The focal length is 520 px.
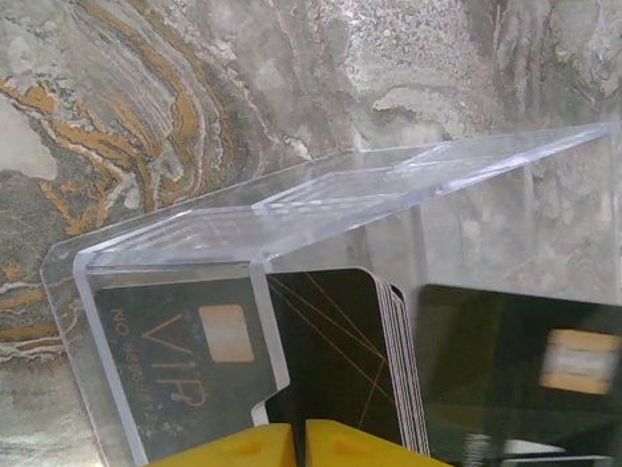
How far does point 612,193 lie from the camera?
1.059ft

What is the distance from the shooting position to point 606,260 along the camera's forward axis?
0.326 m

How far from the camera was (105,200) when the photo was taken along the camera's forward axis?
0.107m

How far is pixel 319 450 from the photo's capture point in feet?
0.245

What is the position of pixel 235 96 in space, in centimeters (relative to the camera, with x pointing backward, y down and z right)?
(-12.9, -3.4, -1.9)

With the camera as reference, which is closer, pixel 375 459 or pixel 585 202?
pixel 375 459

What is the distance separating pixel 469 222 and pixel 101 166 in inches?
5.84

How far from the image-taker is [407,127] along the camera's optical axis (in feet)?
0.581

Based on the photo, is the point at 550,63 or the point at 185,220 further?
the point at 550,63

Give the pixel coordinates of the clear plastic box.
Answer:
[386, 186]

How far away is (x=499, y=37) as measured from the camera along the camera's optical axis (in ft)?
0.711

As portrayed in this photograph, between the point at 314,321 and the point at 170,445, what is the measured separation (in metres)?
0.043

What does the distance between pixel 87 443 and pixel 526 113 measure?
8.57 inches

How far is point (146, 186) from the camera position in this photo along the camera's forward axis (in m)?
0.113

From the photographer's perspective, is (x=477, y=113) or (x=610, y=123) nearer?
(x=477, y=113)

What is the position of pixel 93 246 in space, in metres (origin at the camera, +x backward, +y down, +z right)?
(-0.105, 0.003, -0.045)

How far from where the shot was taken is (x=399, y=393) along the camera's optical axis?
8.4 cm

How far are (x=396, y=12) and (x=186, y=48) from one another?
8.1cm
